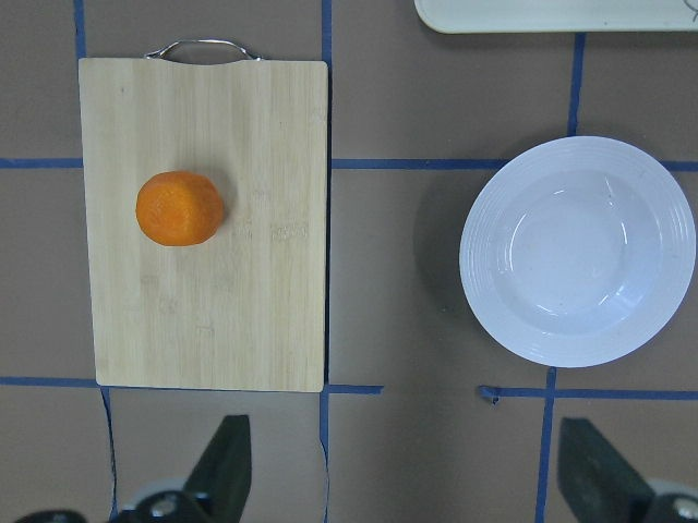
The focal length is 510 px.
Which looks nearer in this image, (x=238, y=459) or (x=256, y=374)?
(x=238, y=459)

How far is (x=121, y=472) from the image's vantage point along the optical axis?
0.570 meters

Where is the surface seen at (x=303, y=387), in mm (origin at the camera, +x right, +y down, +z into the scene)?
(-51, 131, 534)

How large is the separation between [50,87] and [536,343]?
21.38 inches

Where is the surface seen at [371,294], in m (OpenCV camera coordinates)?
(0.020, 0.032, 0.525)

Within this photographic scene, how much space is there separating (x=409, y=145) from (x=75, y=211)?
34.8 cm

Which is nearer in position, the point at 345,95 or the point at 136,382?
the point at 345,95

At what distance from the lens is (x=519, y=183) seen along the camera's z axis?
47.0 cm

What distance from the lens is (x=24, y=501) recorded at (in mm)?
582

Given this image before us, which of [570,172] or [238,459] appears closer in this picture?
[238,459]

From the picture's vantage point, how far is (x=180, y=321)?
52.8 cm

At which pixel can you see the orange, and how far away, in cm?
[180, 207], 44.1 cm

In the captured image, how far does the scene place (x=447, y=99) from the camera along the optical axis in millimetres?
489

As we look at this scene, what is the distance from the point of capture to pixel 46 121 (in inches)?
19.94

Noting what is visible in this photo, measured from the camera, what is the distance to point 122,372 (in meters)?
0.540

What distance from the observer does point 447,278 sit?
520 millimetres

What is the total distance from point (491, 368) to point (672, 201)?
0.775ft

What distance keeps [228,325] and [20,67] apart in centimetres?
32.9
